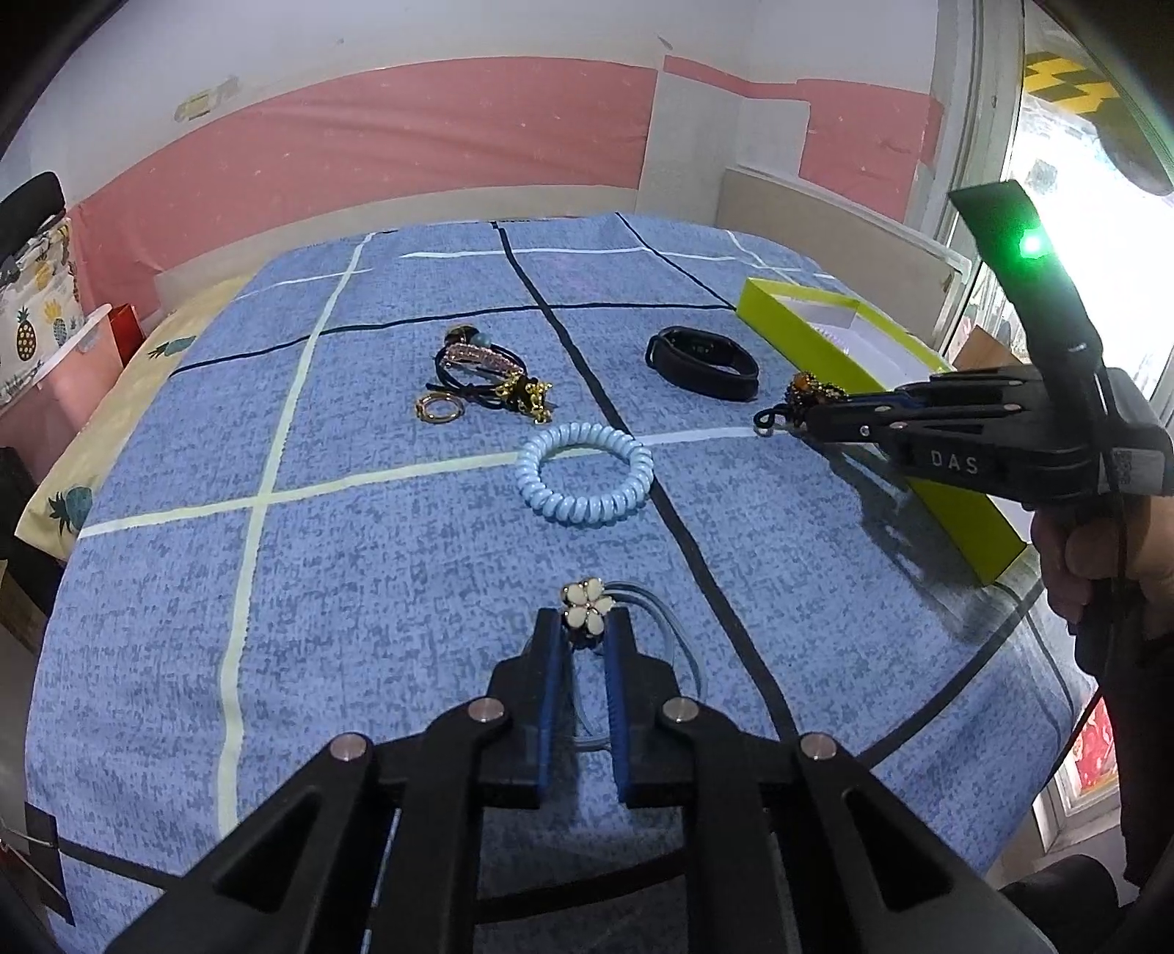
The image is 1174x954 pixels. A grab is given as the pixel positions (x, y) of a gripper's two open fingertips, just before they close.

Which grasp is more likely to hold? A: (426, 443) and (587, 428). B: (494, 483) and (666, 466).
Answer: B

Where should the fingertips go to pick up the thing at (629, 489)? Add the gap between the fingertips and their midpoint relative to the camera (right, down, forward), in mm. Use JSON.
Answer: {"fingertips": [[491, 462], [677, 484]], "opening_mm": 74, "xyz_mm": [2, -13, 176]}

